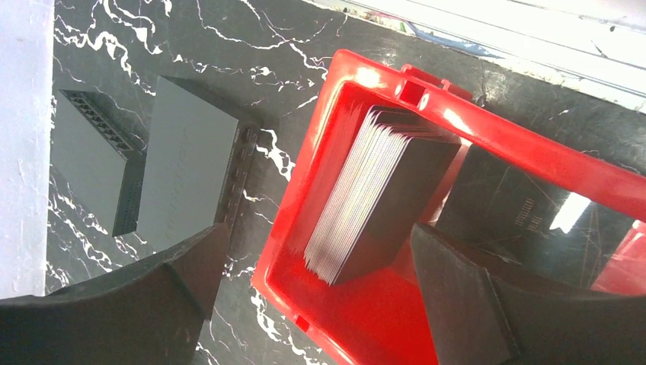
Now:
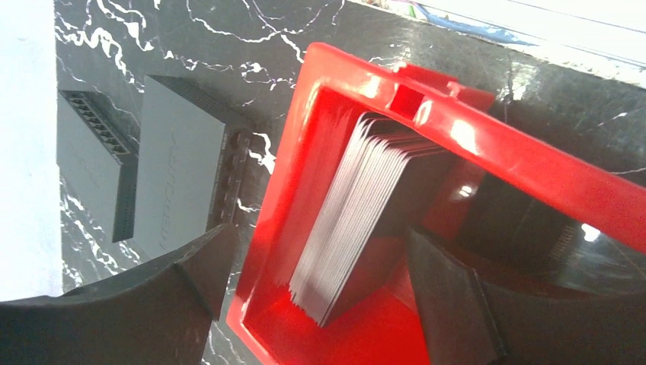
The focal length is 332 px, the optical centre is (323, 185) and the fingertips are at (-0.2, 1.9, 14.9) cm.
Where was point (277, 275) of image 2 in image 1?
[294, 245]
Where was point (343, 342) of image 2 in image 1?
[350, 301]
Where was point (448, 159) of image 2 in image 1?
[440, 142]
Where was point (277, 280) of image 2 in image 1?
[294, 249]
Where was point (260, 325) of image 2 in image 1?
[280, 283]
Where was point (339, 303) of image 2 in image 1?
[346, 267]
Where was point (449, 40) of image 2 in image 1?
[434, 52]
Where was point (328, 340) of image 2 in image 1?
[338, 295]
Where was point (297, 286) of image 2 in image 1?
[310, 254]
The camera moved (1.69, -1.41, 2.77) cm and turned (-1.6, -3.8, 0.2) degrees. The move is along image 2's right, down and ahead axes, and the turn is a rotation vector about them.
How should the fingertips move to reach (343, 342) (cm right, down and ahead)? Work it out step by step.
Same point in image 1: (350, 301)
Lens distortion: small
With the camera's turn undone = (350, 301) rotated by (1.6, 3.8, -0.2) degrees = (372, 291)
Disparity in y = 291 - 342 = -51 px
Pixels from centre = 291 - 185 = 106 px
Depth = (focal length × move down - pixels from centre × move ahead) / disparity = (332 × (-1.41) - 106 × 2.77) / (-51) = (-468.12 - 293.62) / (-51) = -761.74 / (-51) = 14.9 cm
Right of the camera = (x - centre x) × depth / focal length = (343 - 323) × 14.9 / 332 = 0.9 cm
Down from the camera = (y - centre y) × depth / focal length = (342 - 185) × 14.9 / 332 = 7.0 cm
From the fingertips = (right, down, depth) - fingertips = (0.9, 7.0, 14.9) - (-0.2, 1.9, 14.9) = (1.1, 5.1, 0.0) cm
Between the fingers? no
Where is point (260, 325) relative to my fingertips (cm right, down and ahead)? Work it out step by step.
Same point in image 1: (280, 283)
Lens distortion: small
With the camera's turn undone = (280, 283) rotated by (1.6, 3.8, -0.2) degrees = (303, 273)
Disparity in y = 273 - 325 = -52 px
Pixels from centre = 273 - 185 = 88 px
Depth = (focal length × move down - pixels from centre × move ahead) / disparity = (332 × (-1.41) - 88 × 2.77) / (-52) = (-468.12 - 243.76) / (-52) = -711.88 / (-52) = 13.7 cm
Right of the camera = (x - centre x) × depth / focal length = (260 - 323) × 13.7 / 332 = -2.6 cm
Down from the camera = (y - centre y) × depth / focal length = (325 - 185) × 13.7 / 332 = 5.8 cm
From the fingertips = (right, down, depth) - fingertips = (-2.6, 5.8, 13.7) - (-0.2, 1.9, 14.9) = (-2.4, 3.9, -1.2) cm
Between the fingers? maybe
